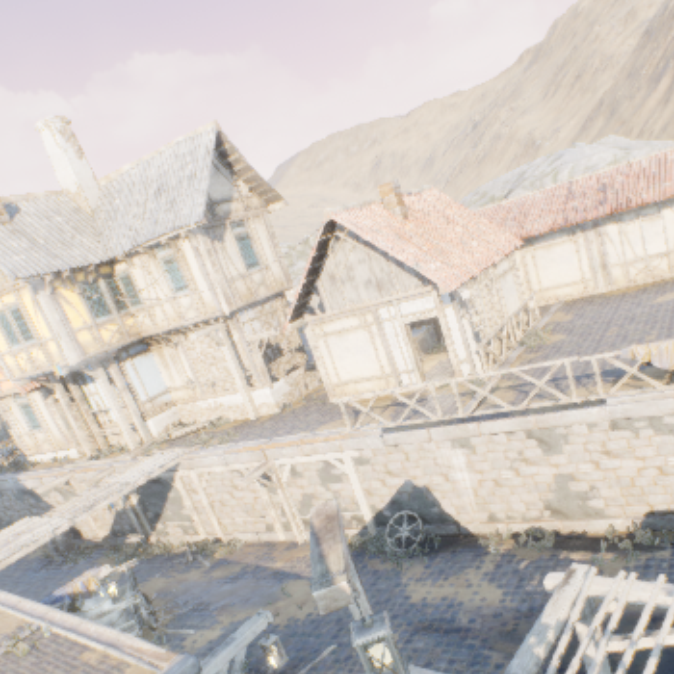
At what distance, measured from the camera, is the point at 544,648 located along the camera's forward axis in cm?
705

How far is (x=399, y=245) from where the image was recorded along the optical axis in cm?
1854

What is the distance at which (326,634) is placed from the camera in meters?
14.0

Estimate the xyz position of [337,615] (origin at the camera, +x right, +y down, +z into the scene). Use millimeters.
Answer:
(29, 6941, 14571)

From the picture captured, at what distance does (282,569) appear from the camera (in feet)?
59.0

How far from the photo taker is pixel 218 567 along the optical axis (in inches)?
773

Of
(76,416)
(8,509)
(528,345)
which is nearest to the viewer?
(528,345)

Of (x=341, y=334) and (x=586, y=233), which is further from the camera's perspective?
(x=586, y=233)

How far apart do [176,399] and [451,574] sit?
15.2 metres

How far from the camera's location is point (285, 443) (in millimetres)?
18580

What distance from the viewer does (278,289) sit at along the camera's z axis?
24.8m

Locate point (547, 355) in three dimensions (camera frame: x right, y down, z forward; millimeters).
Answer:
(6600, 607, 18710)

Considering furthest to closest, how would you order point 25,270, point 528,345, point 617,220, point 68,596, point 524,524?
point 617,220 → point 25,270 → point 528,345 → point 524,524 → point 68,596

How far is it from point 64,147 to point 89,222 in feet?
9.28

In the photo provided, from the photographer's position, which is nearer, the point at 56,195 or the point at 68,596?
the point at 68,596

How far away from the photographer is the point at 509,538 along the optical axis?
598 inches

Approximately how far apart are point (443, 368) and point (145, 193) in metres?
12.4

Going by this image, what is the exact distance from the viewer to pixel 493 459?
15139mm

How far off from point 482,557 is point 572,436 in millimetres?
3899

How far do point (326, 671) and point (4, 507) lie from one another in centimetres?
2129

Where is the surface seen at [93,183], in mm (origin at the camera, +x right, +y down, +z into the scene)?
(-9217, -5649, 26151)

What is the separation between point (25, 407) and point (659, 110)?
6250cm

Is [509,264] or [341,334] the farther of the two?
[509,264]
